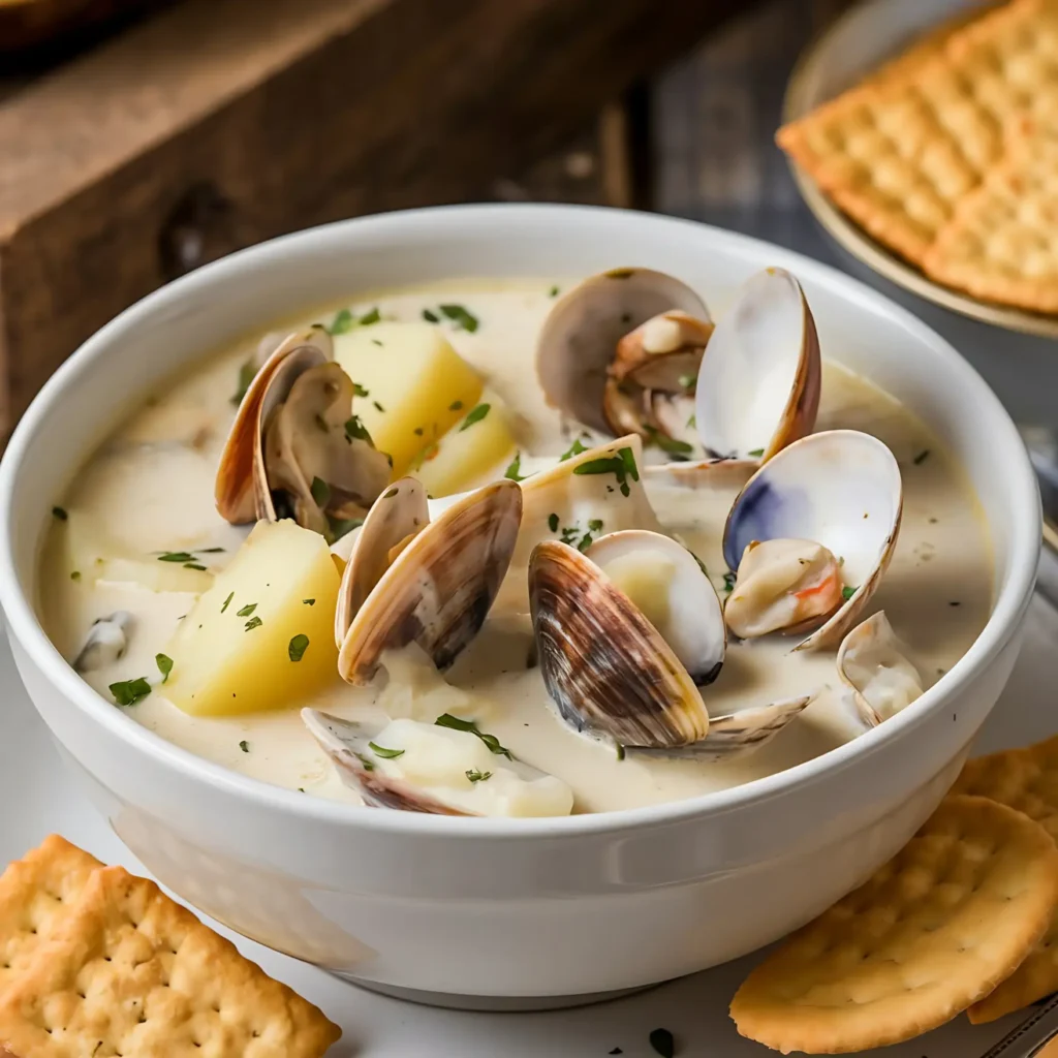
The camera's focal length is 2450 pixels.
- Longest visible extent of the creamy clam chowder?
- 6 inches, roughly.
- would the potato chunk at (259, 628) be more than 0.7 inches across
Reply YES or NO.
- YES
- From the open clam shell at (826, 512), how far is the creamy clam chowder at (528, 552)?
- Best guess: 2 inches.
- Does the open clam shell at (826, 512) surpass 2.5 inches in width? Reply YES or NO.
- NO
